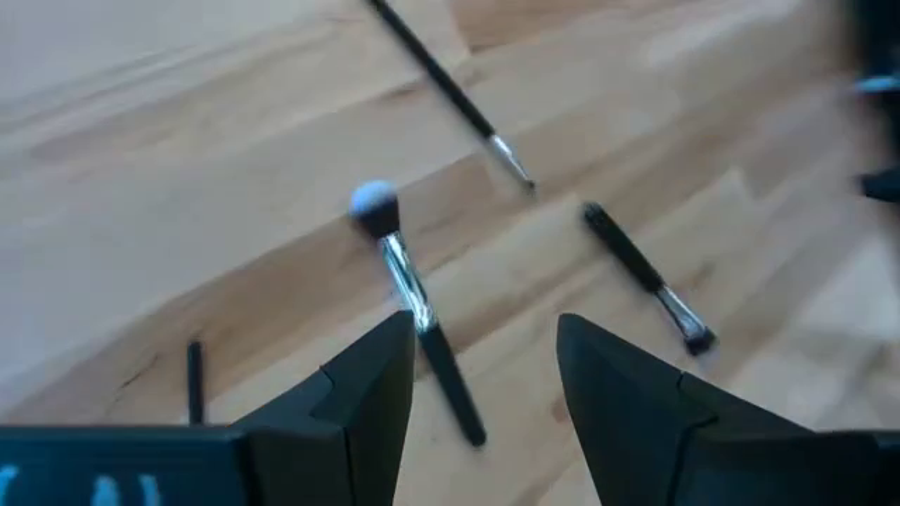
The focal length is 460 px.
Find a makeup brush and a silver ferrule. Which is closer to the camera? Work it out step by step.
Makeup brush: at (698, 335), depth ≈ 30.2 cm
Silver ferrule: at (401, 267), depth ≈ 21.5 cm
Comparison: 21.5 < 30.2
Closer to the camera: silver ferrule
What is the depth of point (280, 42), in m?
0.193
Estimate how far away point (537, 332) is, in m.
0.250
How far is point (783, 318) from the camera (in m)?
0.342
